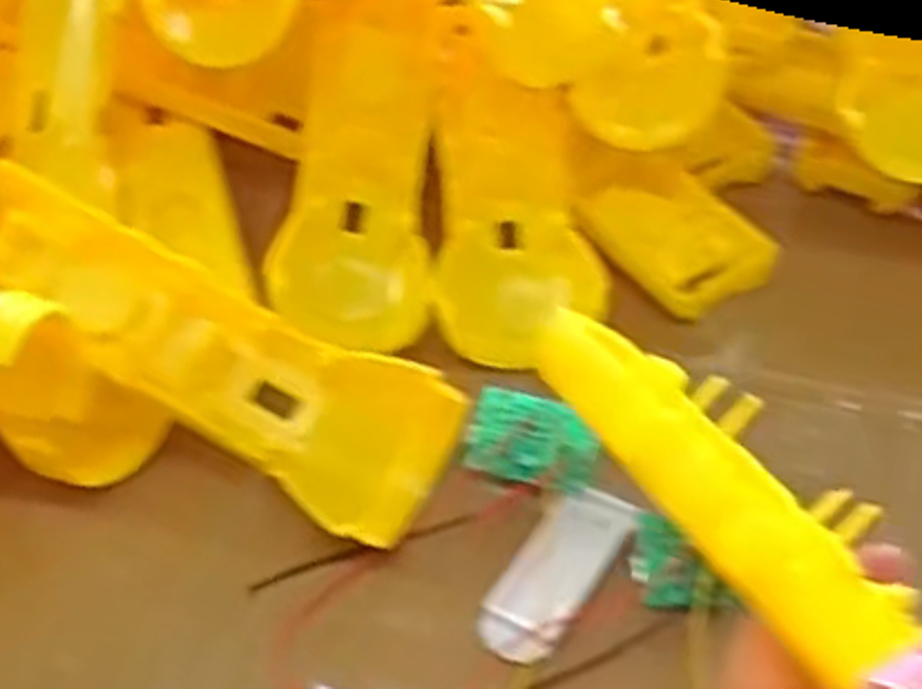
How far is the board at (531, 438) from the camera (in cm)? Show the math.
Endpoints: (468, 424), (598, 460)
Physical size ≈ 3.9 cm
Size in the image = √((598 - 468)² + (460 - 424)²) = 135 px
Focal length ≈ 1290 px
Depth = focal length × physical size / size in the image = 1290 × 3.9 / 135 = 37.3 cm
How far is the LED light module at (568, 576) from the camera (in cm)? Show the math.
Endpoints: (607, 493), (496, 656)
Physical size ≈ 5.3 cm
Size in the image = √((607 - 496)² + (656 - 493)²) = 197 px
Depth = focal length × physical size / size in the image = 1290 × 5.3 / 197 = 34.7 cm
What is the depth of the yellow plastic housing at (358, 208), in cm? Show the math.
Endpoints: (353, 23), (345, 347)
Physical size ≈ 11.1 cm
Size in the image = √((353 - 345)² + (347 - 23)²) = 324 px
Depth = focal length × physical size / size in the image = 1290 × 11.1 / 324 = 44.2 cm
